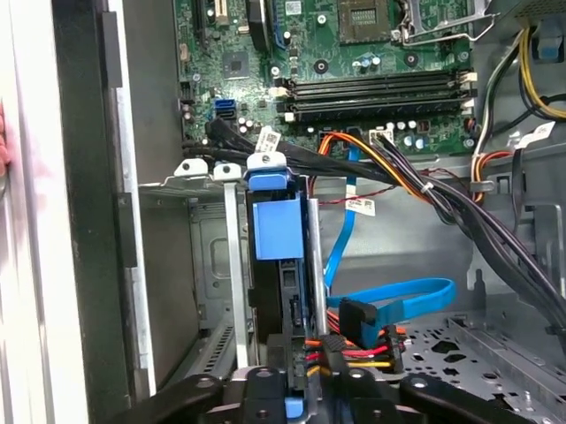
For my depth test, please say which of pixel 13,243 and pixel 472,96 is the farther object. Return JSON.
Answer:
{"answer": "pixel 13,243"}
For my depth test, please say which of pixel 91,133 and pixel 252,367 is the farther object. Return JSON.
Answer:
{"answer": "pixel 91,133"}
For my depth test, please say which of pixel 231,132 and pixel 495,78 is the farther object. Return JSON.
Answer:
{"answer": "pixel 495,78"}
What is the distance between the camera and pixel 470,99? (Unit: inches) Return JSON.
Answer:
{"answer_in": 10.6}
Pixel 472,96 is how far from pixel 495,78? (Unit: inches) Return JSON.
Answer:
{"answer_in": 1.3}
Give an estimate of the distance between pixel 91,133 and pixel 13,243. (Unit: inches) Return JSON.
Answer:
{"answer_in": 10.2}
